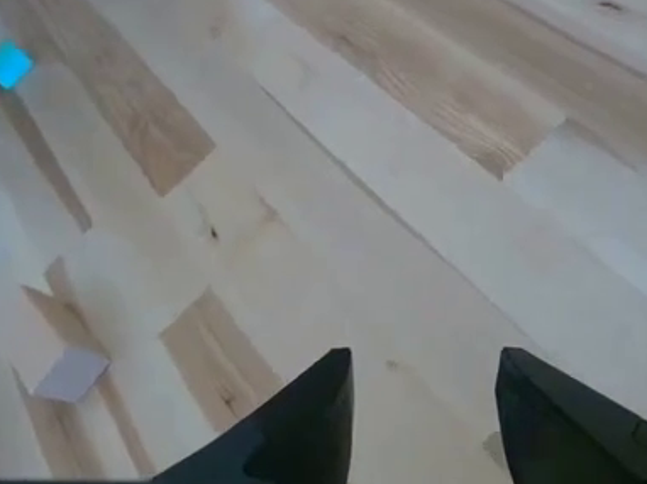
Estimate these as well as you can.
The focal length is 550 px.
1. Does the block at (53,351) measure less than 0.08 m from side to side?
yes
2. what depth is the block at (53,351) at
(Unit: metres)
approx. 0.273 m
